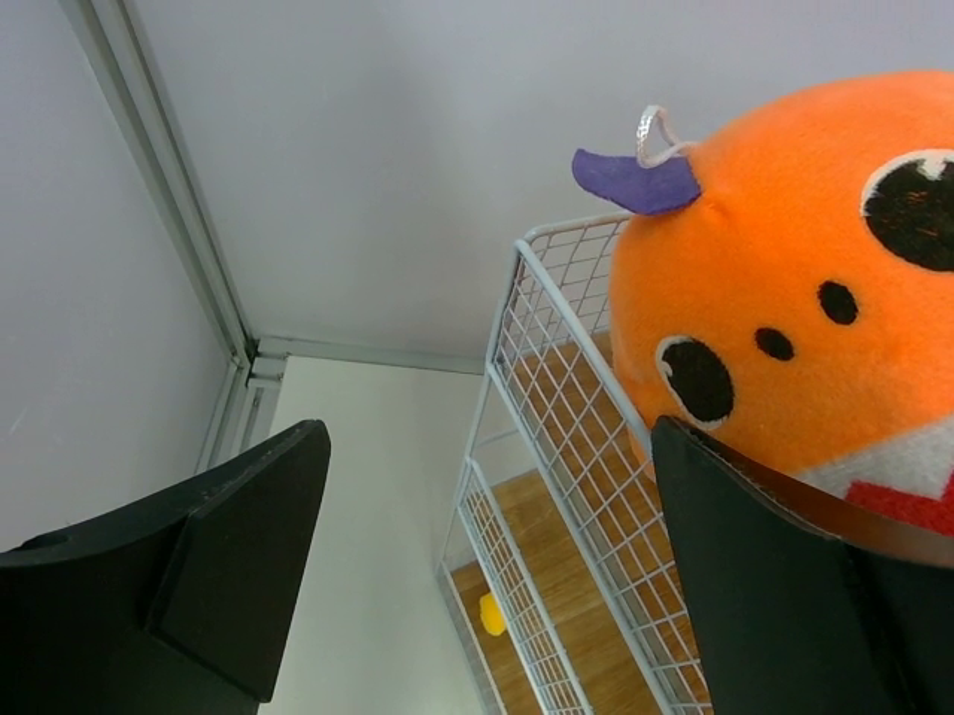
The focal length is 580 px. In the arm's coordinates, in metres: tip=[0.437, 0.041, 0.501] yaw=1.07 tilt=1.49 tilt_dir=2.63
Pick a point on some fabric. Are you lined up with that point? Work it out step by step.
Fabric: pixel (783, 306)
Where the gripper would land if lowered straight down: (422, 676)
Offset right in the image: about 0.056 m
Offset up in the image: about 0.009 m
Image right, in the arm's axes = (cos(yaw), sin(yaw)) = (cos(1.07), sin(1.07)) = (0.480, 0.877)
Image up, in the arm's axes = (-sin(yaw), cos(yaw)) = (-0.877, 0.480)
Move = offset right * image right + offset up * image up = 0.056 * (0.480, 0.877) + 0.009 * (-0.877, 0.480) = (0.019, 0.053) m
New position = tip + move = (0.437, 0.041) + (0.019, 0.053) = (0.456, 0.094) m
Distance to move = sqrt(0.019^2 + 0.053^2) = 0.056 m
Lined up (within 0.02 m)? 0.056 >= 0.02, so no
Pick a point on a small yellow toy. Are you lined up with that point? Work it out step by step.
Small yellow toy: pixel (492, 629)
Where the gripper would land if lowered straight down: (422, 676)
Offset right in the image: about 0.055 m
Offset up in the image: about 0.028 m
Image right, in the arm's axes = (cos(yaw), sin(yaw)) = (cos(1.07), sin(1.07)) = (0.480, 0.877)
Image up, in the arm's axes = (-sin(yaw), cos(yaw)) = (-0.877, 0.480)
Move = offset right * image right + offset up * image up = 0.055 * (0.480, 0.877) + 0.028 * (-0.877, 0.480) = (0.002, 0.062) m
New position = tip + move = (0.437, 0.041) + (0.002, 0.062) = (0.439, 0.103) m
Distance to move = sqrt(0.002^2 + 0.062^2) = 0.062 m
Lined up (within 0.02 m)? 0.062 >= 0.02, so no
